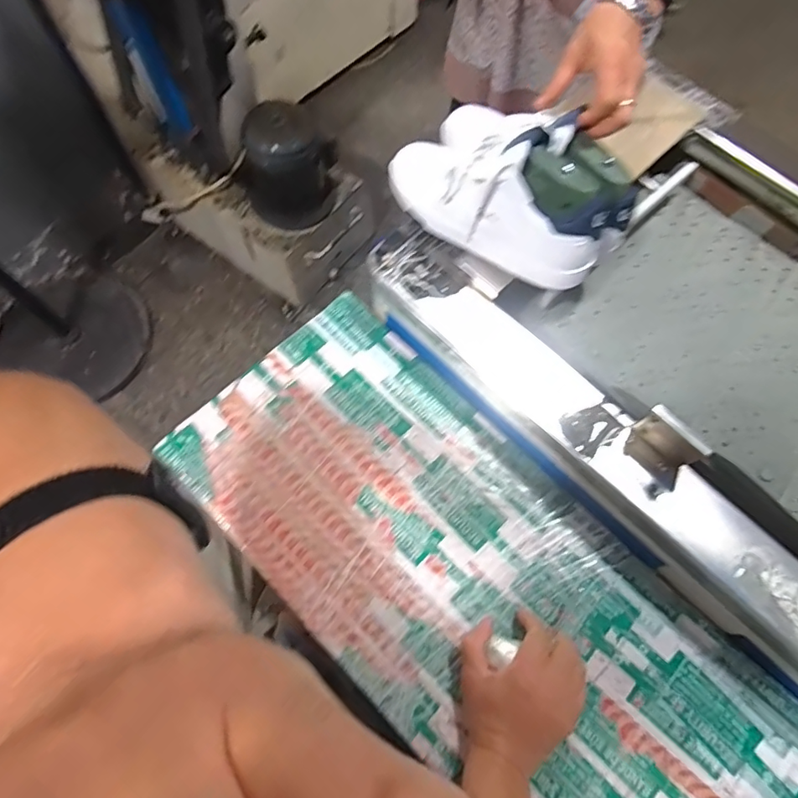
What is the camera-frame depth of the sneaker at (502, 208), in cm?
56.4
